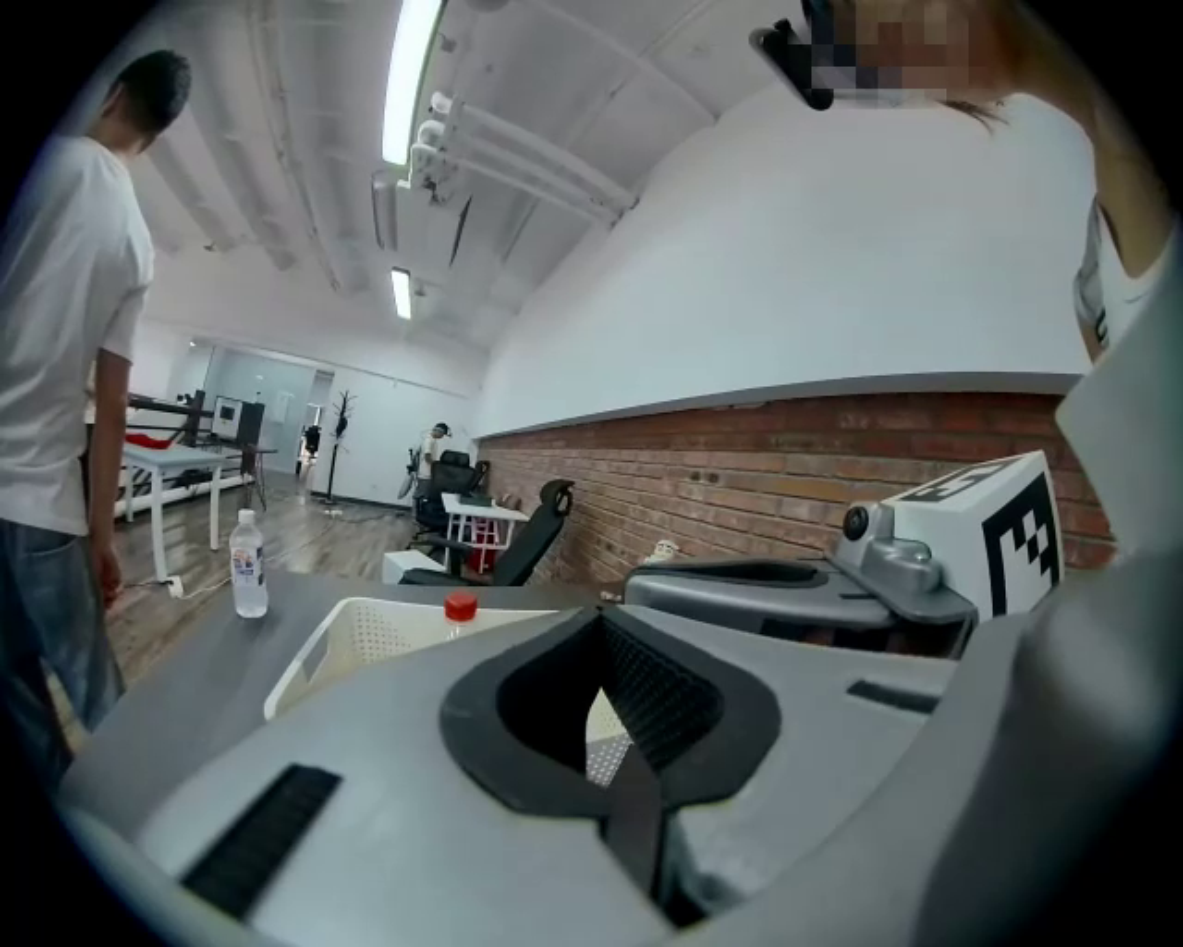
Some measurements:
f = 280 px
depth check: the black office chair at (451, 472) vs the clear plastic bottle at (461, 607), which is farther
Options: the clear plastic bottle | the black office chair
the black office chair
